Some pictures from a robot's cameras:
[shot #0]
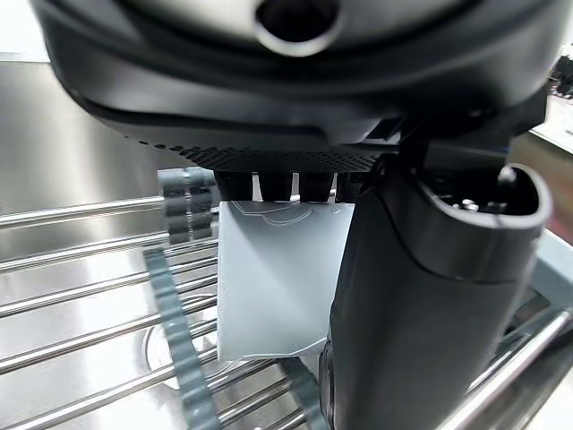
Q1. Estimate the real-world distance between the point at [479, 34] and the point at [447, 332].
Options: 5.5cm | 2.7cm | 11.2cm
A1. 5.5cm

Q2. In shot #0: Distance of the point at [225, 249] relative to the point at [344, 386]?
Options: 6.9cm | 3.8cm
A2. 6.9cm

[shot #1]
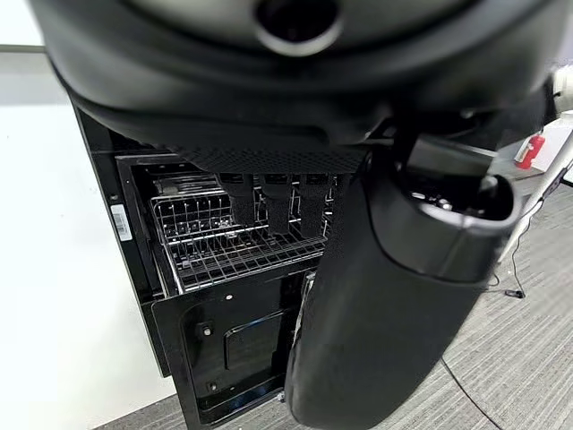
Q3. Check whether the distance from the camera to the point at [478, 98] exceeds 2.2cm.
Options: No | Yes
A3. Yes

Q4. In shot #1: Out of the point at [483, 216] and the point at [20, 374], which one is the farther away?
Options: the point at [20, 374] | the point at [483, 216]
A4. the point at [20, 374]

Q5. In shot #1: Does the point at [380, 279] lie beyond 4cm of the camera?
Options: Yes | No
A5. Yes

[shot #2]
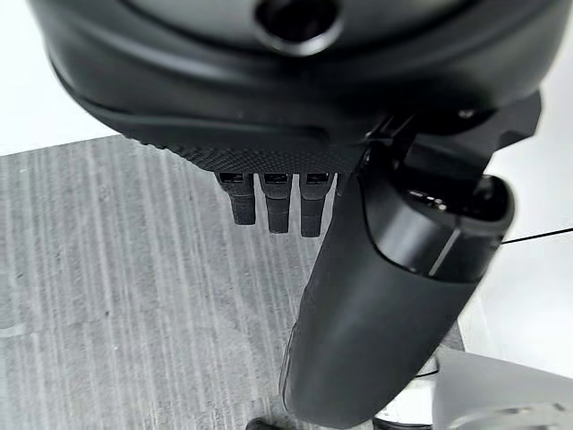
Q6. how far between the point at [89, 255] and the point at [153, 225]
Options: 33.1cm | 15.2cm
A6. 15.2cm

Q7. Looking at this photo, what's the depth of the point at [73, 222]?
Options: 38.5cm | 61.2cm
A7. 61.2cm

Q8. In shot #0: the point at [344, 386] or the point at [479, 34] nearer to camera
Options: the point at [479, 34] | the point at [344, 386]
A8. the point at [479, 34]

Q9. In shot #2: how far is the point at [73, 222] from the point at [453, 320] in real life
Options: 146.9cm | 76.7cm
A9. 76.7cm

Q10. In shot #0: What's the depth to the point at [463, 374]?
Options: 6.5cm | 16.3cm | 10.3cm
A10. 6.5cm

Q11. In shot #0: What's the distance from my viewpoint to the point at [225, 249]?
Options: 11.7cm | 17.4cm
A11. 11.7cm

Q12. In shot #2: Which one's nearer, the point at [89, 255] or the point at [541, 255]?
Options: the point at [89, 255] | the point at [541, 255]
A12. the point at [541, 255]

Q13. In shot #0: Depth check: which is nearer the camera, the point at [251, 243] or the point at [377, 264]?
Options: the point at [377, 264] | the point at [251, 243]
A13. the point at [377, 264]

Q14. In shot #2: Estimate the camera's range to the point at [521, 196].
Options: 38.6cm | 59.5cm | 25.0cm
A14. 38.6cm

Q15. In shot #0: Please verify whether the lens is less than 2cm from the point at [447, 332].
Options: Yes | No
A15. No

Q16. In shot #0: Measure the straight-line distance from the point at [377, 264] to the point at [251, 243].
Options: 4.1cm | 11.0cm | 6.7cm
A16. 6.7cm

